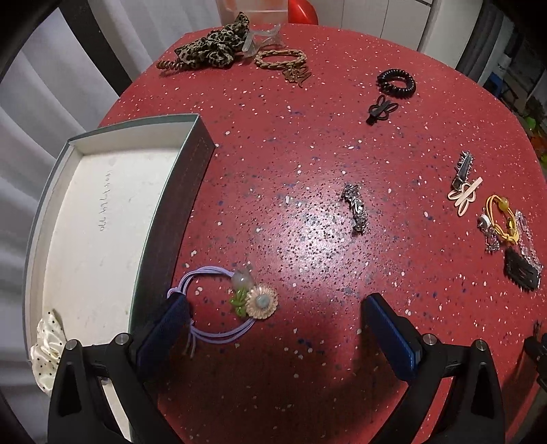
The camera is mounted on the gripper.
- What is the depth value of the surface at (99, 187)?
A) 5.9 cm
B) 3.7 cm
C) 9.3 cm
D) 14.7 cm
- D
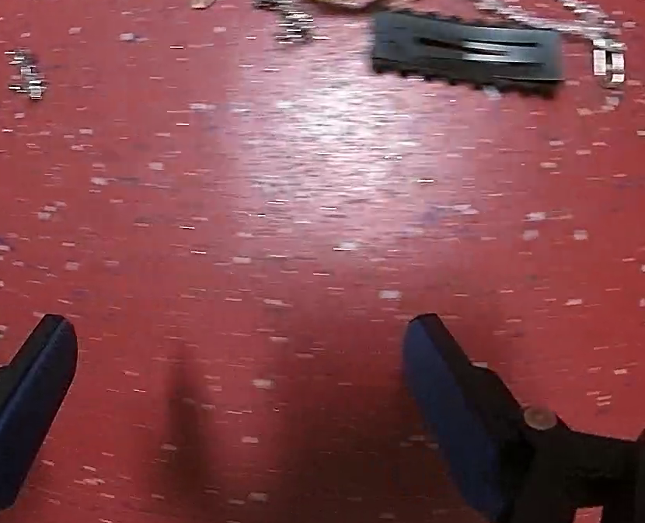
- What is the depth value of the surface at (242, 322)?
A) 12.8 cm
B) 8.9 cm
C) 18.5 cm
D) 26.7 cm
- C
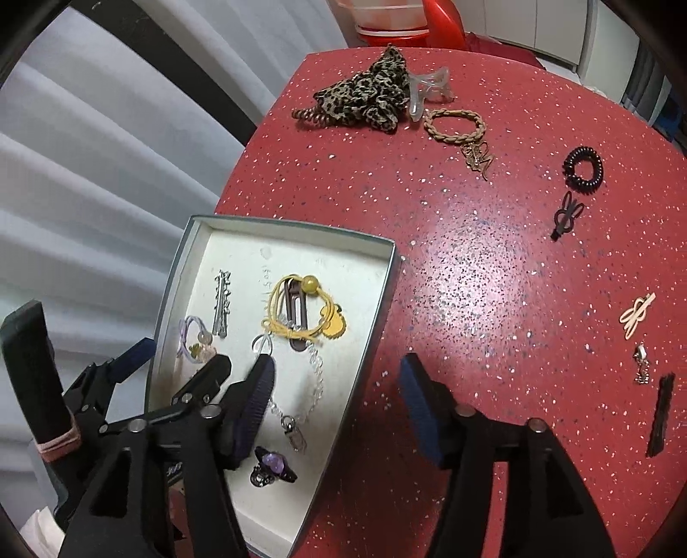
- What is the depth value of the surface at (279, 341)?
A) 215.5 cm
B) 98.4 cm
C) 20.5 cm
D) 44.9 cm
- C
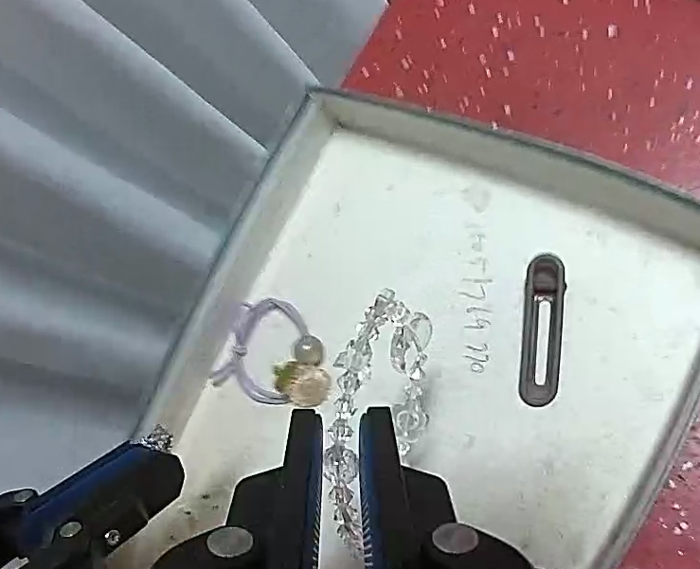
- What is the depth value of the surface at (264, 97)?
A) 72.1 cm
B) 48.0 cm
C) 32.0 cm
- B
